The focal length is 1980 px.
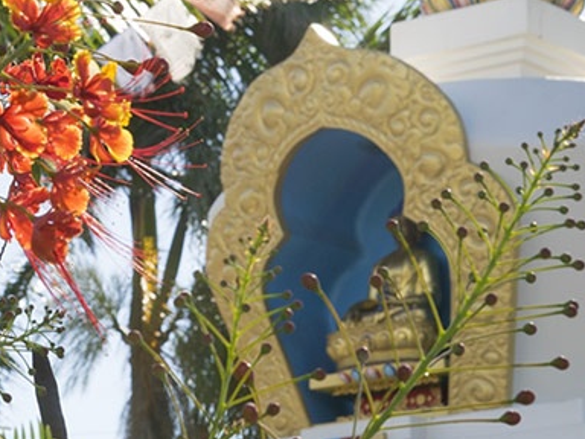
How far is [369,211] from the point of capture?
11.4 m

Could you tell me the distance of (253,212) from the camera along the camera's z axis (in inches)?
429

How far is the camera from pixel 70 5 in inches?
92.3

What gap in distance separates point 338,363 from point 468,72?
6.01ft

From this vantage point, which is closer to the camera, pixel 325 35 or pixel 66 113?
pixel 66 113

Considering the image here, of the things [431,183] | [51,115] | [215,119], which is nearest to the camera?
[51,115]

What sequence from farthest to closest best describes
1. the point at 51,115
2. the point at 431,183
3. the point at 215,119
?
the point at 215,119
the point at 431,183
the point at 51,115

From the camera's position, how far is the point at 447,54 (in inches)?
445

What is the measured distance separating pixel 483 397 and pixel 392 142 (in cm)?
147

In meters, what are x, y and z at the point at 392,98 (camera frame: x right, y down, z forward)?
(0.53, -0.64, 10.56)

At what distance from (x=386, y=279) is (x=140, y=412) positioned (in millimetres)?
15340

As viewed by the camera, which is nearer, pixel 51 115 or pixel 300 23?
pixel 51 115

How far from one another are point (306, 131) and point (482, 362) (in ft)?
5.53

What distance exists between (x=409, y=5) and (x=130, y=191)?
349 centimetres

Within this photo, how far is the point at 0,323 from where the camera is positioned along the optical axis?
2.48m

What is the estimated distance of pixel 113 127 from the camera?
2.51m

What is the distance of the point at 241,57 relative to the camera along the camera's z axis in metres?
18.4

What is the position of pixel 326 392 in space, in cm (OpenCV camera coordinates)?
(19, 94, 1079)

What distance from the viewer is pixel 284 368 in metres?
11.0

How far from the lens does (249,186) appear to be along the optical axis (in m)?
11.0

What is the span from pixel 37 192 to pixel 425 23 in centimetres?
903

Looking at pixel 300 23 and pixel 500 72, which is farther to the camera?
pixel 300 23

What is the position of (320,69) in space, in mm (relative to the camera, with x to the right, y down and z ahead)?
(153, -819, 10883)
